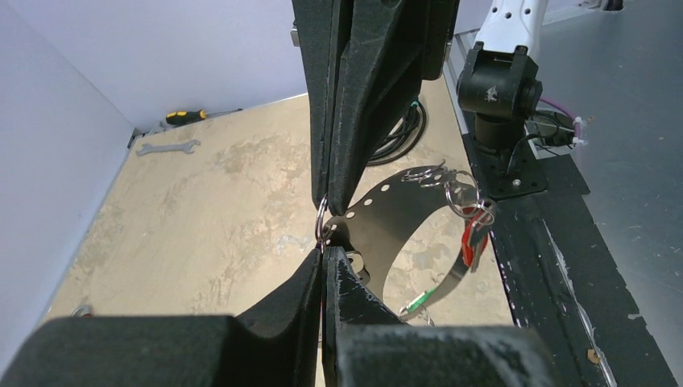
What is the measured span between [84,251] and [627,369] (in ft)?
2.650

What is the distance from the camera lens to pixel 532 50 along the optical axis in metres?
0.375

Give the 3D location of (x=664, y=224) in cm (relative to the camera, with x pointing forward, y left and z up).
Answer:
(37.0, -34.3, -3.0)

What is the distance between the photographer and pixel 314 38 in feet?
0.392

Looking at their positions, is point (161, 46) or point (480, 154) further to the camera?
point (161, 46)

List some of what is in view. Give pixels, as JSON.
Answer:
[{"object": "red tag", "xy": [470, 235]}, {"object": "small silver split ring", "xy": [320, 223]}, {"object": "green tag", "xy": [419, 303]}, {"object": "keyring", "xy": [387, 210]}]

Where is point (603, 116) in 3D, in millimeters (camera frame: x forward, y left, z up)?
(471, -353, 110)

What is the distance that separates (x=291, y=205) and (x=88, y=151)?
1.671 feet

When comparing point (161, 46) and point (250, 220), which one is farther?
point (161, 46)

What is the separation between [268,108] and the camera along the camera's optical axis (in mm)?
729

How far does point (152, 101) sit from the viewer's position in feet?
2.646

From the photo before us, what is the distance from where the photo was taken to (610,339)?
1.068 feet

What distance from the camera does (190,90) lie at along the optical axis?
782 mm

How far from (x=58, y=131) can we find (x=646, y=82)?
1.011 m

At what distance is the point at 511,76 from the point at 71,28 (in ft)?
2.616

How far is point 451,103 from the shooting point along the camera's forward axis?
581mm

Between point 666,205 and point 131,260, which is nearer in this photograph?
point 666,205

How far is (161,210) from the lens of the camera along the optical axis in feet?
2.090
